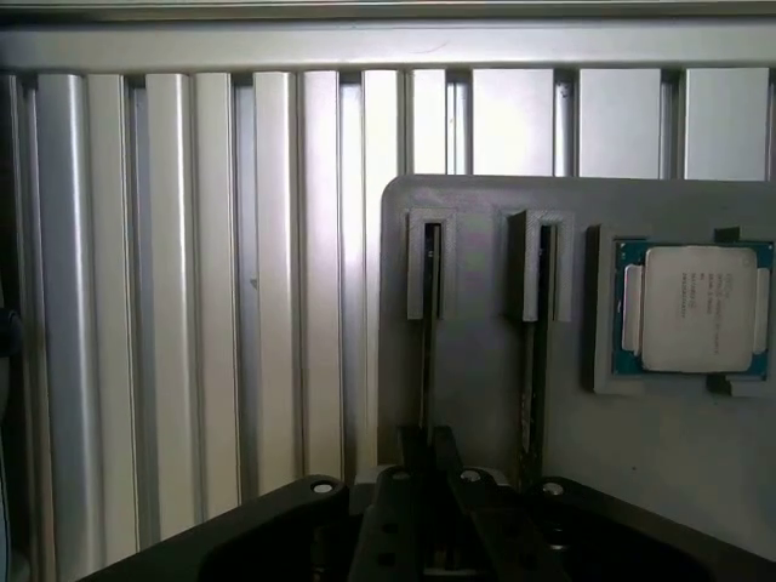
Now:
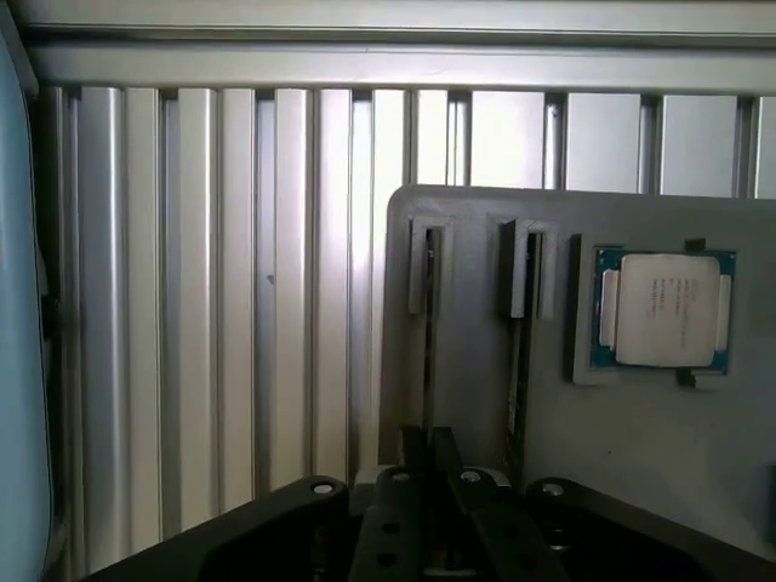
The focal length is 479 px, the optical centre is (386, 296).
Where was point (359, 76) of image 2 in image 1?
[347, 56]
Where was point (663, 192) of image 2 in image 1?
[688, 176]
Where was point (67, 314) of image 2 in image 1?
[29, 327]
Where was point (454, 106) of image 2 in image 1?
[452, 87]
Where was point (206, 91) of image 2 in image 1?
[177, 76]
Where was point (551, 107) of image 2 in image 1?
[560, 86]
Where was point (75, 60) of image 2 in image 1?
[31, 45]
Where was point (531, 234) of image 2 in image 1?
[544, 227]
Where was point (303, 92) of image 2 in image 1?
[285, 75]
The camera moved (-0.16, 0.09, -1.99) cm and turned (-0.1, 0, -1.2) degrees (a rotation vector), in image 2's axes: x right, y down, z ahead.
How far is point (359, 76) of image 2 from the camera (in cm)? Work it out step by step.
Same point in image 1: (347, 56)
Lens distortion: small
With the camera's turn undone = (347, 56) rotated by (0.1, 0, 1.2) degrees = (352, 54)
Shift in y = 54 − 76 = -22 px
Pixels from centre = 54 − 296 = -242 px
Depth = (focal length × move down − pixels from centre × move ahead) / shift = (479 × 0.09 − (-242) × (-1.99)) / (-22) = (43.11 − 481.58) / (-22) = -438.47 / (-22) = 19.9 cm
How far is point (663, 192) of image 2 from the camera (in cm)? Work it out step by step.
Same point in image 1: (688, 176)
Lens distortion: small
With the camera's turn undone = (688, 176) rotated by (0.1, 0, 1.2) degrees = (691, 181)
Shift in x = 691 − 663 = 28 px
Pixels from centre = 691 − 386 = 305 px
Depth = (focal length × move right − pixels from centre × move ahead) / shift = (479 × (-0.16) − 305 × (-1.99)) / 28 = (-76.64 − (-606.95)) / 28 = 530.31 / 28 = 18.9 cm
